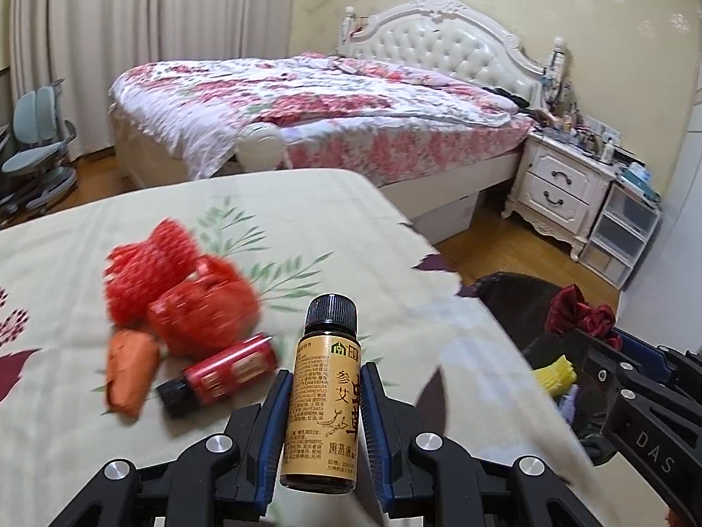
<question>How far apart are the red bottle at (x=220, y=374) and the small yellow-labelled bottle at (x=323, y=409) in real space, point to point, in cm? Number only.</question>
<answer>8.9</answer>
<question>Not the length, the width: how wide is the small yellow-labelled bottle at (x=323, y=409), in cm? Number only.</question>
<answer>2.2</answer>
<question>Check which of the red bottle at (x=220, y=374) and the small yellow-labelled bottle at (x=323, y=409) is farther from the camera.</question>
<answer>red bottle</answer>
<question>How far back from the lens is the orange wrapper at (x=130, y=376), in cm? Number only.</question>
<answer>16.7</answer>
